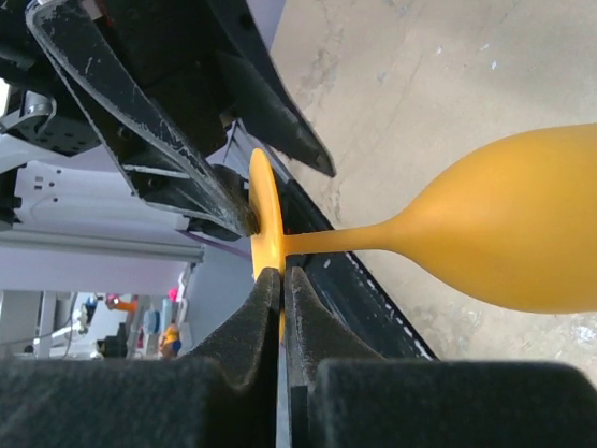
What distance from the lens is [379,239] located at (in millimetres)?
185

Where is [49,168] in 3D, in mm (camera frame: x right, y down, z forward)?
(-278, -62, 511)

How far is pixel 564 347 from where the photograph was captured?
1.026 ft

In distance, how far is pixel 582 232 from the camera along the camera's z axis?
16.4 cm

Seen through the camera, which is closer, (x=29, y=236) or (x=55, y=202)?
(x=55, y=202)

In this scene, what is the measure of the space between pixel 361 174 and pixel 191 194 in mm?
339

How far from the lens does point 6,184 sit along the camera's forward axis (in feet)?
1.605

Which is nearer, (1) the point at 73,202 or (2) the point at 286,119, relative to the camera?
(2) the point at 286,119

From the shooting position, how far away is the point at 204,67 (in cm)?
23.6

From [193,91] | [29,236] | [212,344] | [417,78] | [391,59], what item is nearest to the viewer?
[212,344]

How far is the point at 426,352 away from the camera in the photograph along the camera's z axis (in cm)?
41.5

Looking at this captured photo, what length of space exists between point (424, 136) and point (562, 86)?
135 millimetres

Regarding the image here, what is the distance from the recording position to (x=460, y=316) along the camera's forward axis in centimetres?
39.0

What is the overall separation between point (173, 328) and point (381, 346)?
0.621 m

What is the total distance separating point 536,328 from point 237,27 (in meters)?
0.281

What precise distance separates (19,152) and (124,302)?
1.408 meters

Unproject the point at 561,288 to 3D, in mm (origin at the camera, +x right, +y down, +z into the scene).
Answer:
(96, 24, 172)

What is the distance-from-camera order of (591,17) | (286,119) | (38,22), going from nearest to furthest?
(38,22) → (286,119) → (591,17)

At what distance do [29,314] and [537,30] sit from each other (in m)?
1.254

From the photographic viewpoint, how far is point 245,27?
216 mm

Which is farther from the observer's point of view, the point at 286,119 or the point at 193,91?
the point at 193,91

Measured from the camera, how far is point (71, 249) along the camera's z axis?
2.968 feet

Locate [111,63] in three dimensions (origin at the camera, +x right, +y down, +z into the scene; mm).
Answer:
(-78, -66, 191)
